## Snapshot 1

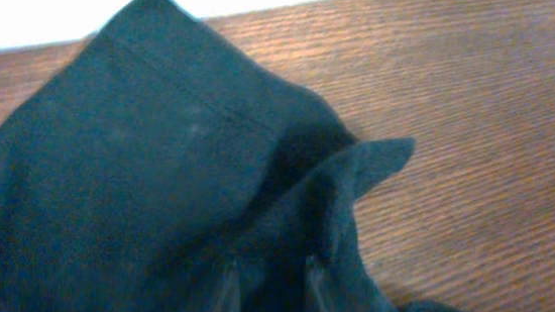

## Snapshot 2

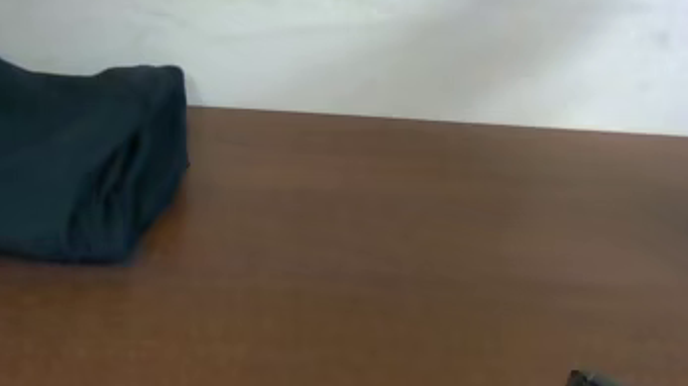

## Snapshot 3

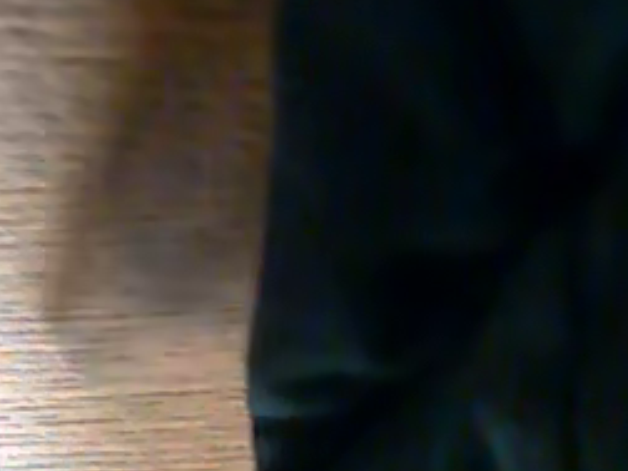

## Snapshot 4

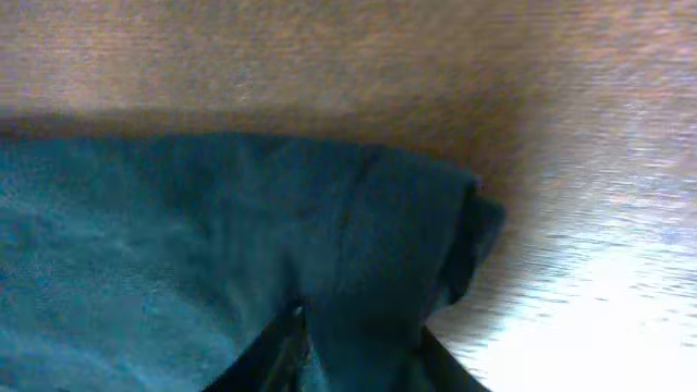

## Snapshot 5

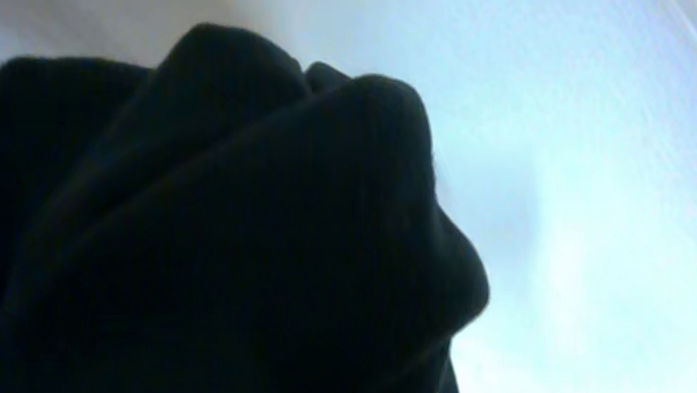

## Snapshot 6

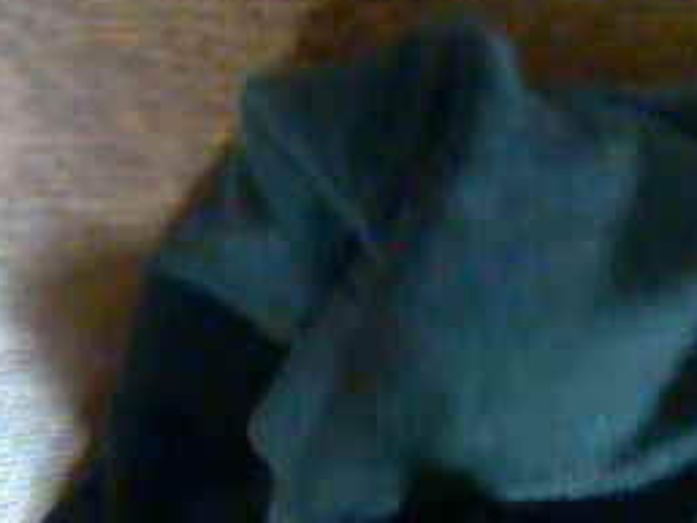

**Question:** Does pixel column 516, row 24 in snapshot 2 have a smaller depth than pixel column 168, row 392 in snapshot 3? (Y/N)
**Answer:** N

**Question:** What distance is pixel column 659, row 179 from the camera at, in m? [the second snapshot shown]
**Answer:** 0.602 m

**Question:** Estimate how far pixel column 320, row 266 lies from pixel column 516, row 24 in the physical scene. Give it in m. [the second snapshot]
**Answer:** 0.336 m

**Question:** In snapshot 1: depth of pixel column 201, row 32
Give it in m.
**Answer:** 0.126 m

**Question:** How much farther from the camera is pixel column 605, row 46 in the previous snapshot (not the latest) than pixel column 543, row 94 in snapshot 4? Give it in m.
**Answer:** 0.128 m

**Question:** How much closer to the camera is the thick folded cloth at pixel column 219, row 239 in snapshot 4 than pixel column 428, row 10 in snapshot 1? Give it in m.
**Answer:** 0.051 m

